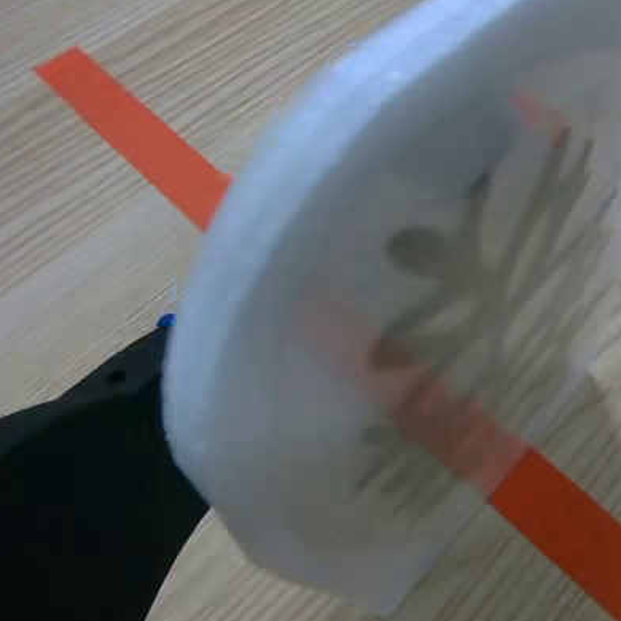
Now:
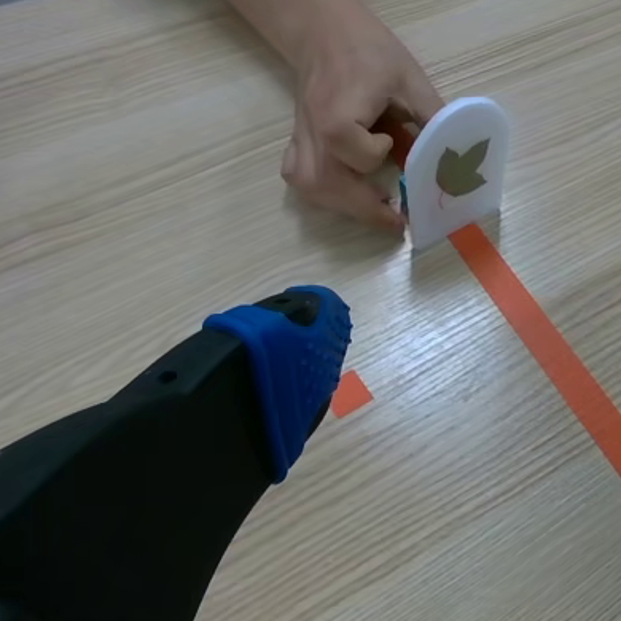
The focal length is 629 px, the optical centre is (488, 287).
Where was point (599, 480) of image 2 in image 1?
out of view
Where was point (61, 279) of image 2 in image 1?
out of view
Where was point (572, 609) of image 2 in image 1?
out of view
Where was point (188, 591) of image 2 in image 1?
on the gripper
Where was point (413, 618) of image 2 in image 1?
out of view
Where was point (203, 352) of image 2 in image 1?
on the gripper
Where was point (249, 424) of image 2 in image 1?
on the gripper
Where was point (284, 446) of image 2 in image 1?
on the gripper
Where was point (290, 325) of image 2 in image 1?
on the gripper
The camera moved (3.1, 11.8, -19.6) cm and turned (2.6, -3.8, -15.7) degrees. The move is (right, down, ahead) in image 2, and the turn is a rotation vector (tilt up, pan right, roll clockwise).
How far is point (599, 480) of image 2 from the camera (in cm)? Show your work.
Same point in image 1: out of view, so can't triangulate
Depth ≈ 29.8 cm
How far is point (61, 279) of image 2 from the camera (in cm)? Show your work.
Same point in image 1: out of view, so can't triangulate
Depth ≈ 33.6 cm
